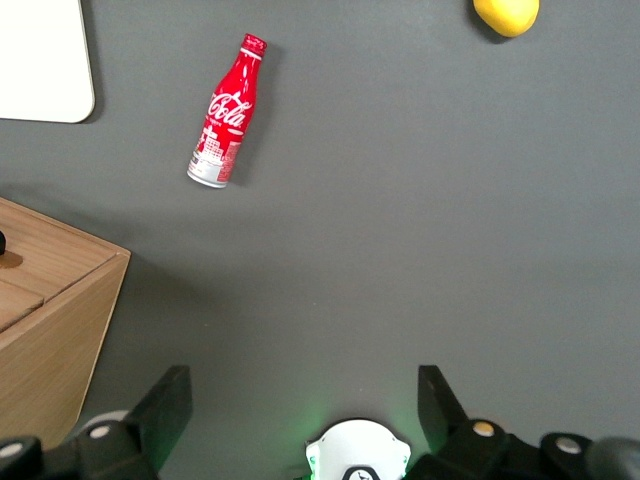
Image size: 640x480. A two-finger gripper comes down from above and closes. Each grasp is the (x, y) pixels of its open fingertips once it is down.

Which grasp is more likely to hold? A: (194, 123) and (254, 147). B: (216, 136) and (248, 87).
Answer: A

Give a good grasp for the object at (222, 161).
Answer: [[204, 101], [258, 125]]

